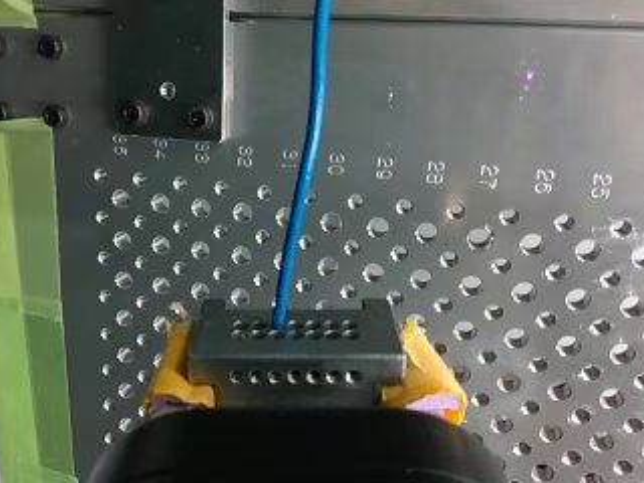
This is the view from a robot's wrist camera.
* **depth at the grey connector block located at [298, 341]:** 11.6 centimeters
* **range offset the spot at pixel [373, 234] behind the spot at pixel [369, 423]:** 17.4 centimeters
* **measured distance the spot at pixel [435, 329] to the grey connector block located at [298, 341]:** 15.6 centimeters
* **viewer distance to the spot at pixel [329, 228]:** 26.0 centimeters
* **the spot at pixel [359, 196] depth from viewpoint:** 25.5 centimeters
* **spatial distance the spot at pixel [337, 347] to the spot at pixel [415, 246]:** 14.6 centimeters
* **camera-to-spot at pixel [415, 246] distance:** 25.4 centimeters
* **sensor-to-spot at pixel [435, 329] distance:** 26.1 centimeters
